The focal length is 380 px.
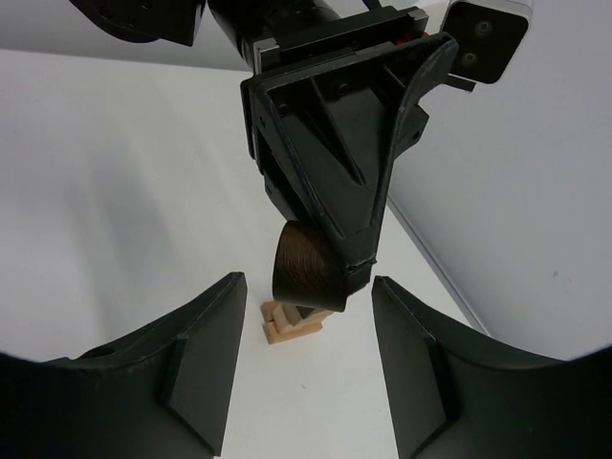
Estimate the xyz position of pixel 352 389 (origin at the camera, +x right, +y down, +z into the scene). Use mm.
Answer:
(50, 197, 474)

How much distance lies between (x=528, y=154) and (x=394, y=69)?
1.681 feet

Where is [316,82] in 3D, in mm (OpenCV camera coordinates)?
(2, -64, 158)

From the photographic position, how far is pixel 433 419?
3.07 inches

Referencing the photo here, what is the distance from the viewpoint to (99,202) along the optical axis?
470 mm

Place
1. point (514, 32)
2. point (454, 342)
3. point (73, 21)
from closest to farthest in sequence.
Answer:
point (454, 342) < point (514, 32) < point (73, 21)

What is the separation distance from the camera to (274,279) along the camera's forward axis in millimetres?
150

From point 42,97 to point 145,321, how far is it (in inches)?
14.49

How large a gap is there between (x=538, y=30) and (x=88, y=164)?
0.663 metres

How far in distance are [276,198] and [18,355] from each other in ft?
1.058

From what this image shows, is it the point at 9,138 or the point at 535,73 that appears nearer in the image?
the point at 9,138

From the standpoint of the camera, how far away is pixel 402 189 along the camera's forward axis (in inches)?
30.42

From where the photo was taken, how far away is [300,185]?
14.9 centimetres

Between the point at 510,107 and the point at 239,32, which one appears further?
the point at 510,107

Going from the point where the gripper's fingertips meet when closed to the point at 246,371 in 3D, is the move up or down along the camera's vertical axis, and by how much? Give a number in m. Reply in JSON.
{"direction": "down", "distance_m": 0.135}

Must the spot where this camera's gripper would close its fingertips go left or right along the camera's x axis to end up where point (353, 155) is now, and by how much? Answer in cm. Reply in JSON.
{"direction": "right", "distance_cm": 1.9}

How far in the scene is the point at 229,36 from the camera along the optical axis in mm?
222

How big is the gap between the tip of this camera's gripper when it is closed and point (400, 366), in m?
0.053

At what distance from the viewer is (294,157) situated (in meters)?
0.149

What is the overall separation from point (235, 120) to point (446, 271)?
19.04 inches

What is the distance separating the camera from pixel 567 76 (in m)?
0.528

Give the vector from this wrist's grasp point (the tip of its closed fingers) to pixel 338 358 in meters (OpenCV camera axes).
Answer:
(0.036, 0.141, 0.343)

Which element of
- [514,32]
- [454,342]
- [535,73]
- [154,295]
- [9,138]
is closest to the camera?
[454,342]

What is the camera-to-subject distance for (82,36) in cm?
67.8

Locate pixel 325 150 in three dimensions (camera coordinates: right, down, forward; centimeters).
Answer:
(0.5, -3.4, 15.5)

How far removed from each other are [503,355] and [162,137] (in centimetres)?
60.1
